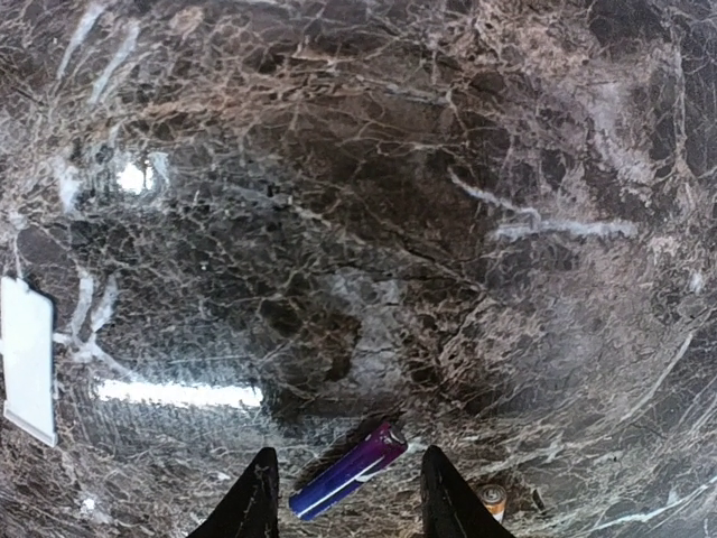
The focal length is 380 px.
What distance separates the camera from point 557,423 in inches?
4.15

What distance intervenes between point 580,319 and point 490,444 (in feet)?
0.15

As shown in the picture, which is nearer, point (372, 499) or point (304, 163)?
point (304, 163)

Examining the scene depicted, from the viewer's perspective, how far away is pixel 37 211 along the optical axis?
0.279 ft

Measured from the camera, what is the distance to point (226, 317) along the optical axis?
0.308ft

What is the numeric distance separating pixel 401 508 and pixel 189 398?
0.08 metres

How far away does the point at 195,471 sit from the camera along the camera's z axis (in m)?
0.11

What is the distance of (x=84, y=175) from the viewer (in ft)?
0.27

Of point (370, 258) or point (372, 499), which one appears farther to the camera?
point (372, 499)

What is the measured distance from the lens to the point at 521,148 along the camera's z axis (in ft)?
0.28

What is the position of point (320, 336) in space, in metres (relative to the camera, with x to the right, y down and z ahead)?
(-0.007, 0.017, 0.096)

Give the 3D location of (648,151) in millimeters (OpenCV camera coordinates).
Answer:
(86, -34, 83)

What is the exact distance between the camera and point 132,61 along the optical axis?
0.08 metres

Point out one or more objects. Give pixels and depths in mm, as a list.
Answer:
- bench (370, 224): 88 mm
- white battery cover (28, 361): 98 mm
- purple battery (350, 469): 98 mm

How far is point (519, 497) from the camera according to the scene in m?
0.11

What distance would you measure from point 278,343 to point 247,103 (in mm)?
59
